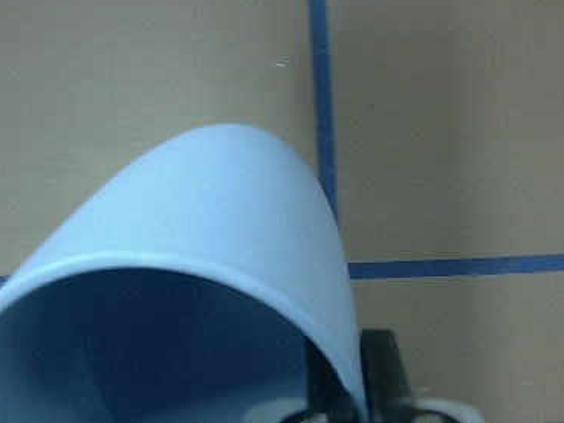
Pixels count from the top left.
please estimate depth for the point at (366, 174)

0.390 m

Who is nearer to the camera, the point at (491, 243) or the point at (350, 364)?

the point at (350, 364)

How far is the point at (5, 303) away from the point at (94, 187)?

0.270 m

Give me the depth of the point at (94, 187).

0.397 m

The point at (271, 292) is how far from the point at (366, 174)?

0.265 m

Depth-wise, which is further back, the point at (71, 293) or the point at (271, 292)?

the point at (71, 293)

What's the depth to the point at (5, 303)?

0.135 m

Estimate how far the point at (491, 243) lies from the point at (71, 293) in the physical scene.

0.269 m

